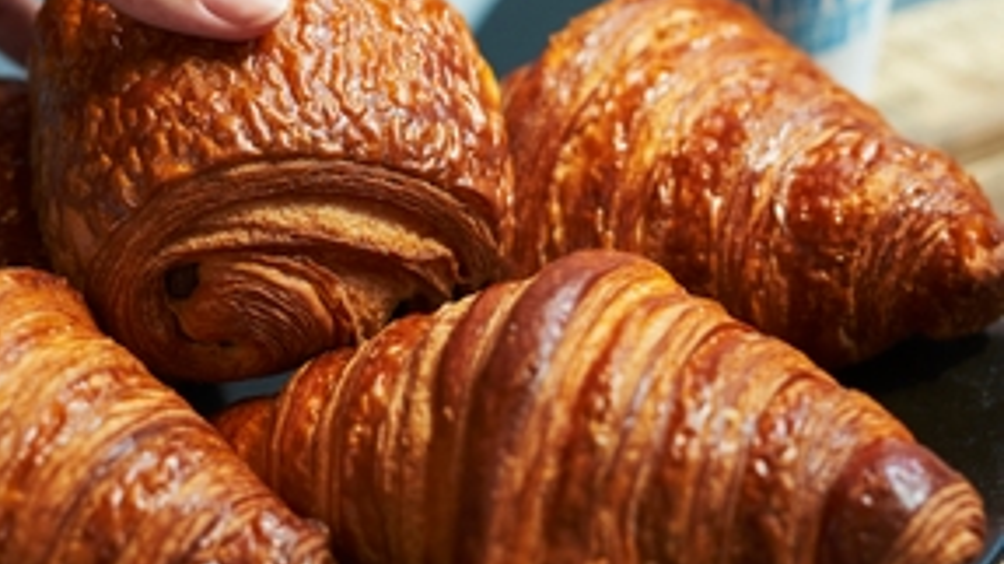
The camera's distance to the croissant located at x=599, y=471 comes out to 48.6 cm.
